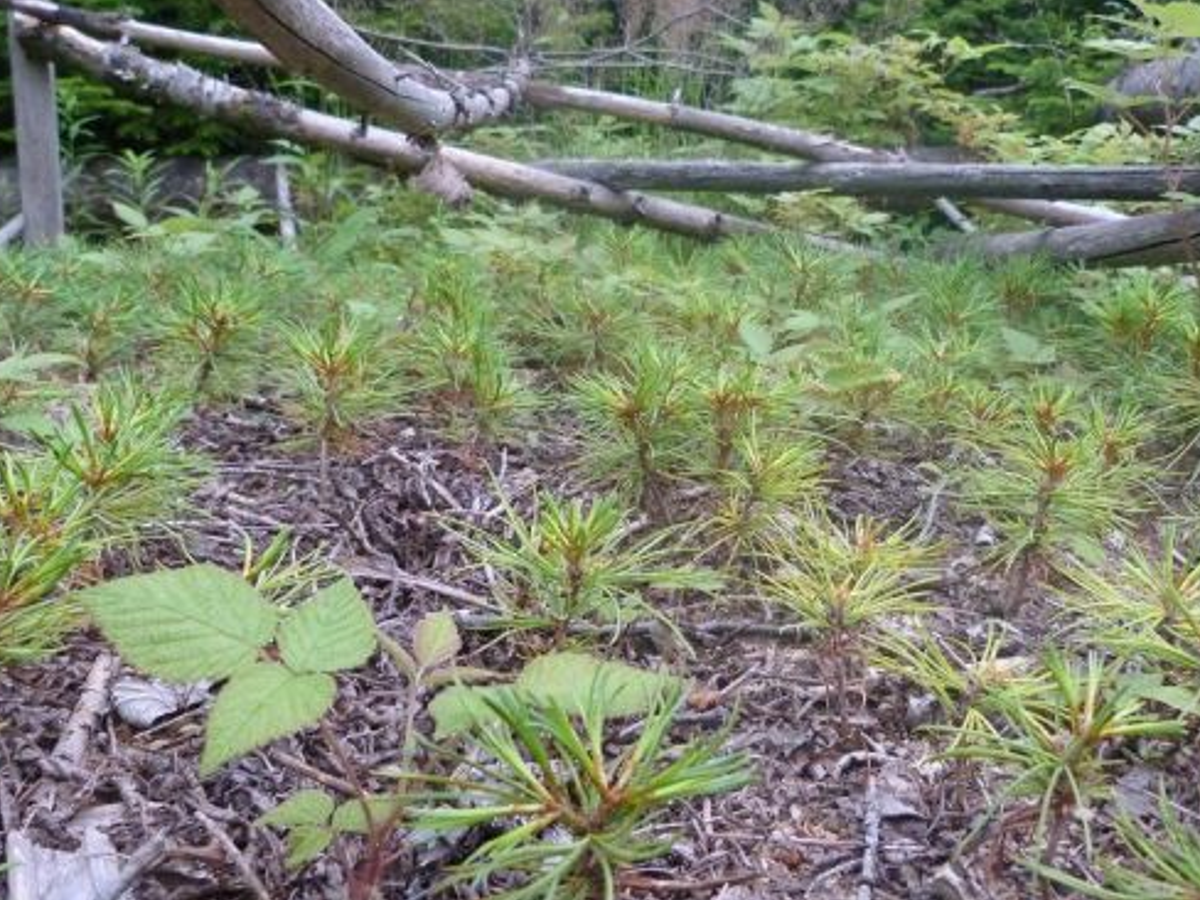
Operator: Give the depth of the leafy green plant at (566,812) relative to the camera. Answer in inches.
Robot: Around 19.1in.
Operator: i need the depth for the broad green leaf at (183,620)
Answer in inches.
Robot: I'd estimate 20.8in.
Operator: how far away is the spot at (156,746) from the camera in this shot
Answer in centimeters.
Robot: 63.0cm, roughly.
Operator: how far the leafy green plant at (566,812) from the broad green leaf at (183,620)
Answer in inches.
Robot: Looks like 7.3in.
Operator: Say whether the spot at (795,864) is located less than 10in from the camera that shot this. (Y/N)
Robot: N.
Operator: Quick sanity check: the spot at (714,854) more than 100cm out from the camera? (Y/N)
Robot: N.
